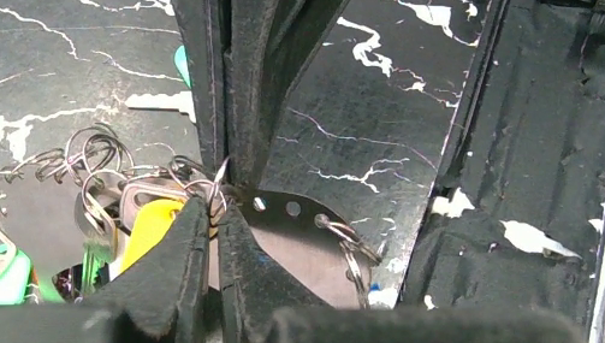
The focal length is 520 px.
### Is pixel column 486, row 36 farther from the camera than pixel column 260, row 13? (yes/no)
yes

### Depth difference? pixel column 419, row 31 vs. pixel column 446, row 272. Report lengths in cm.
4.5

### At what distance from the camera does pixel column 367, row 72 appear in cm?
26.5

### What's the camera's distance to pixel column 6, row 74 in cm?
25.2

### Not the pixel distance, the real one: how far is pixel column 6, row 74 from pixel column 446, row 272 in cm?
23.6

